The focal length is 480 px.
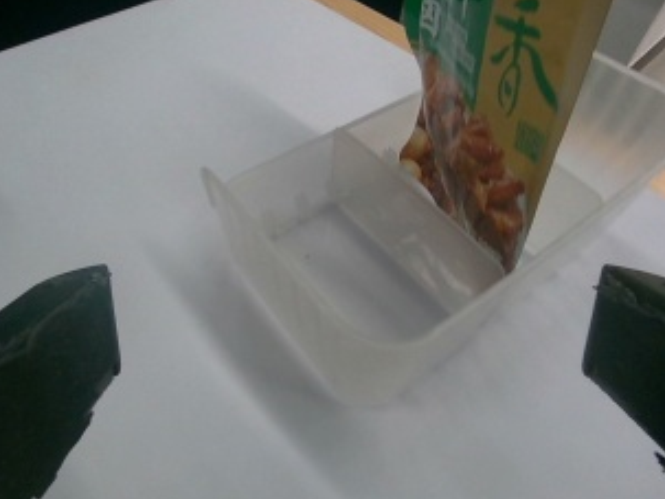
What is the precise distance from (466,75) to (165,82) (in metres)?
0.280

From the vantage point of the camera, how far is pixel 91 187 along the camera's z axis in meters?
0.323

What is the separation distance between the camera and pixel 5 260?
0.283 m

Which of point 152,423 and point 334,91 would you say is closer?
point 152,423

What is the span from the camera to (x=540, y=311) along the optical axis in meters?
0.284

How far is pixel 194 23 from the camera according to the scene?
46.2 cm

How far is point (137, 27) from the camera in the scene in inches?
17.81

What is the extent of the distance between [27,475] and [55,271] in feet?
0.836

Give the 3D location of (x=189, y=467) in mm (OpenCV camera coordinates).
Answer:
(-67, 103, 220)

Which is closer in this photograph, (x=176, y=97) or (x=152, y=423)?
(x=152, y=423)

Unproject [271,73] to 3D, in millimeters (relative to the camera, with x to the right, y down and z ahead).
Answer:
(-54, -154, 417)

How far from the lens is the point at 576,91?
0.167 metres

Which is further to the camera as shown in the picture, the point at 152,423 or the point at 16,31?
the point at 16,31

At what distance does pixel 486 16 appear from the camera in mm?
193

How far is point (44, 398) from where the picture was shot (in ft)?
0.210

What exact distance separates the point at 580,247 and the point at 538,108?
0.167m

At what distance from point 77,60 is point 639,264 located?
1.540 ft
